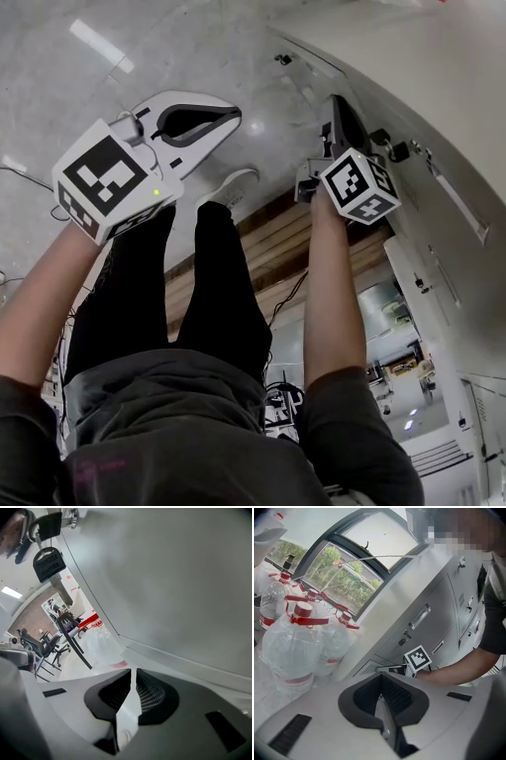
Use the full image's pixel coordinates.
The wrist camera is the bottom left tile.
| proximity winner the spot at (99,614) vs the spot at (124,575) | spot at (124,575) |
| the spot at (88,606) z-depth (m) | 0.849 |
| deeper object, the spot at (87,653) vs the spot at (105,603) | spot at (87,653) |
| Euclidean the spot at (124,575)–the spot at (105,603) (m) | 0.040 |
| direct distance the spot at (88,606)–the spot at (87,653) (m) | 0.697 |
| the spot at (142,599) depth (m) | 0.054 |
| 3D dist the spot at (86,668) to the spot at (142,599) (m) | 1.095 |
| the spot at (86,668) z distance from camera (m) | 0.877 |
